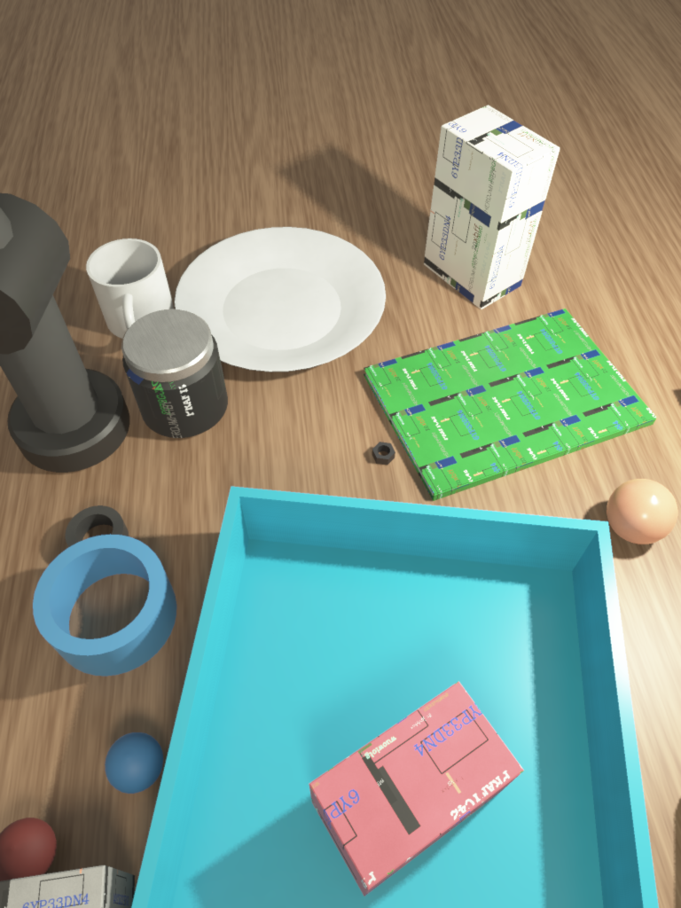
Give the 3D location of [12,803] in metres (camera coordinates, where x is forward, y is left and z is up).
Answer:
(0.494, 0.234, -0.249)

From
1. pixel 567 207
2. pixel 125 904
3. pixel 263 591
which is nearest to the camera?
pixel 125 904

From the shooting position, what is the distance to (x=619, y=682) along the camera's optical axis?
1.544ft

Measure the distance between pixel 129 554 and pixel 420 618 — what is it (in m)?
0.24

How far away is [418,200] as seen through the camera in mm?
905

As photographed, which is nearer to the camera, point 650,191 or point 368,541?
point 368,541

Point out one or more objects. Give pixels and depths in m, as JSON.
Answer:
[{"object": "ball", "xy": [26, 849], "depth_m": 0.444}, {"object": "jar", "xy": [175, 372], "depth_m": 0.604}]

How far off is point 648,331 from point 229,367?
1.521ft

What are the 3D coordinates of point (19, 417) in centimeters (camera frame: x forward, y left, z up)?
(65.1, 30.1, 3.5)

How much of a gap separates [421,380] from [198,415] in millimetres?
228

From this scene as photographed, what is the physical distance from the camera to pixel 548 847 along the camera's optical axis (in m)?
0.48

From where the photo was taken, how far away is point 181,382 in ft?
2.02

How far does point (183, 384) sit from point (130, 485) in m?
0.11

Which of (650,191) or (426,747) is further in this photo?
(650,191)

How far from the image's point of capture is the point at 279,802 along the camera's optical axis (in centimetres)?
49.2

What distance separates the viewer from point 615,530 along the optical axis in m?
0.60

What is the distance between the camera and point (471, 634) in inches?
22.21

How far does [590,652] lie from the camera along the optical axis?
53.1 cm
